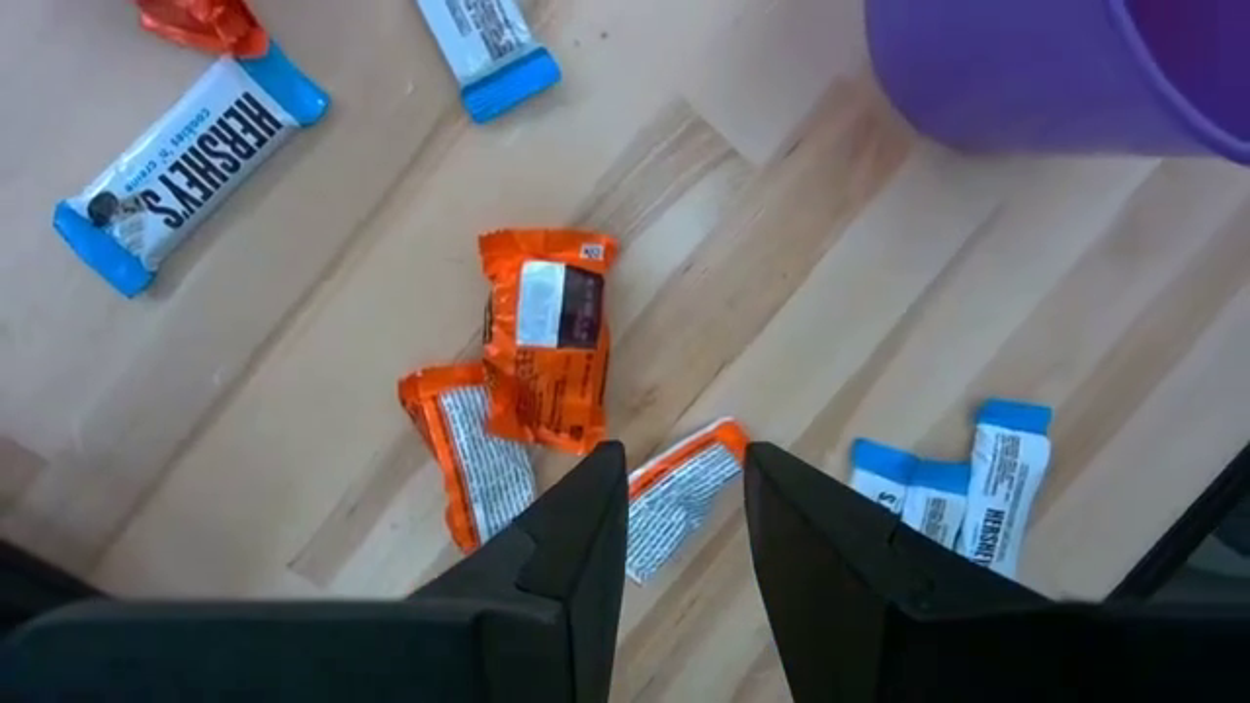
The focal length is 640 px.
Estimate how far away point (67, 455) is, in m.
0.224
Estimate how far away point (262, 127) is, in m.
0.206
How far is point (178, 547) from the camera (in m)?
0.236
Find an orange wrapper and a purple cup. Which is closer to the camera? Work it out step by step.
Orange wrapper: at (543, 264), depth ≈ 21.9 cm
Purple cup: at (1043, 77), depth ≈ 16.2 cm
Depths: 16.2 < 21.9
Answer: purple cup
